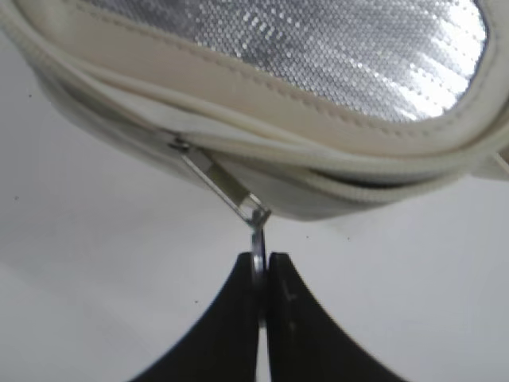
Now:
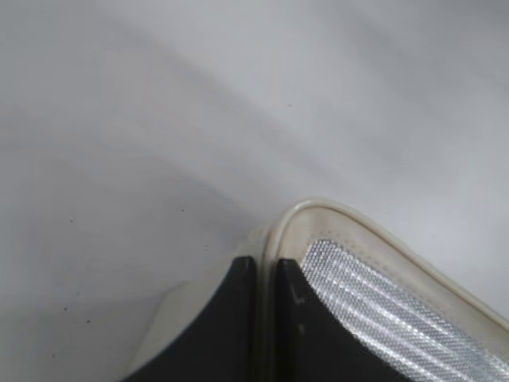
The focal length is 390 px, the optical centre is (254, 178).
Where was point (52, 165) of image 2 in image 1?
out of view
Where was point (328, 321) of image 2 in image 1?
on the gripper
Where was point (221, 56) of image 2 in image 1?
out of view
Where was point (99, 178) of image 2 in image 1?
out of view
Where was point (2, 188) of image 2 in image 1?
out of view
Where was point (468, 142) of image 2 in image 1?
out of view
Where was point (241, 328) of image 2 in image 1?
on the gripper
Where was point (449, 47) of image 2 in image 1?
out of view
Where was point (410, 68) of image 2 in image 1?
out of view
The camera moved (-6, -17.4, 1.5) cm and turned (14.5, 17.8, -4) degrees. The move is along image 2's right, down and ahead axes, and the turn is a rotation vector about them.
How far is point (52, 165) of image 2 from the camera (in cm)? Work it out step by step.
Match in image 1: out of view, so can't triangulate
Depth by eye ≈ 24.7 cm
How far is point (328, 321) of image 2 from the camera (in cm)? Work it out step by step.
Match in image 1: it moves with the camera, so can't triangulate
Depth by eye ≈ 8.1 cm
